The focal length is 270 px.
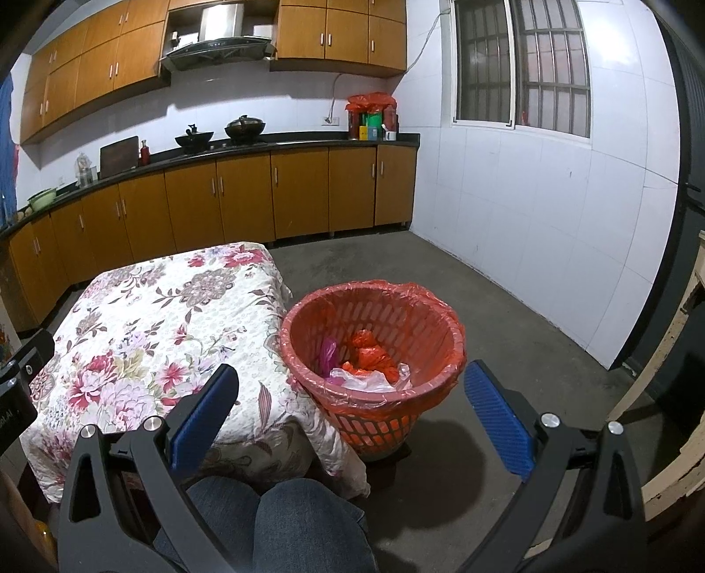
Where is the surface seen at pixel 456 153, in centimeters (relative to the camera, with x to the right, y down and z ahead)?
(72.5, -92.5, 162.7)

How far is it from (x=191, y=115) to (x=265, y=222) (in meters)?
1.223

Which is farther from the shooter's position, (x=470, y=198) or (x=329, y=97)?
(x=329, y=97)

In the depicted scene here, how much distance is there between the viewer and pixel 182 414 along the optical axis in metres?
0.070

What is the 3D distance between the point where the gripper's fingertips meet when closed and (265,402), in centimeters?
21.4

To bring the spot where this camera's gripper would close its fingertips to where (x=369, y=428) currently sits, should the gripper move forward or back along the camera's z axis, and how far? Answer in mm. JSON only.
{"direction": "forward", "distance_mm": 204}

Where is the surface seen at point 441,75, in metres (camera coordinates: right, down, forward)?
(0.660, -1.554, 1.476)

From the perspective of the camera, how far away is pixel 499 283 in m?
1.530

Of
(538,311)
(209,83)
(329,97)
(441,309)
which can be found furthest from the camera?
(329,97)

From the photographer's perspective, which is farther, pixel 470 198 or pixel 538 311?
pixel 470 198

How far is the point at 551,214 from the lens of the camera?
3.563 feet

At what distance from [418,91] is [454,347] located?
87.40 inches

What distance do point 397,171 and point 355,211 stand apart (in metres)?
0.477

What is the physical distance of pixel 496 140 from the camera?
1.292 meters

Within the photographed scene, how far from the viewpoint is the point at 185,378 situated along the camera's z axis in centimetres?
30.2

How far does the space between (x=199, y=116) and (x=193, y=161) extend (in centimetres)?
67.8

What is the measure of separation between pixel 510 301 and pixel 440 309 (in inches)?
47.22

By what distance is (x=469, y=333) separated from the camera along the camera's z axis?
1.160 metres

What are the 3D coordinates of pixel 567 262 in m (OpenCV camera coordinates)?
(1.084, -0.120, 1.044)

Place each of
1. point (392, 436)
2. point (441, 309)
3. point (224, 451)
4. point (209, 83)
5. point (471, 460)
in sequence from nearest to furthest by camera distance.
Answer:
point (224, 451), point (392, 436), point (441, 309), point (471, 460), point (209, 83)

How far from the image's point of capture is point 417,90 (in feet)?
5.776

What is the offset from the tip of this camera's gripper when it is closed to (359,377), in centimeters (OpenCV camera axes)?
(1.3, 12.3, 32.9)

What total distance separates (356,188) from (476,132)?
0.991m

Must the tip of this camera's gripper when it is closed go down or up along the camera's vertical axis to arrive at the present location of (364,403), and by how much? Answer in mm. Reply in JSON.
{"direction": "down", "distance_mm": 97}

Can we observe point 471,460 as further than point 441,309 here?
Yes

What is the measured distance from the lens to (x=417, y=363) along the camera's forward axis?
1.674ft

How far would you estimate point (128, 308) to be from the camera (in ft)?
1.411
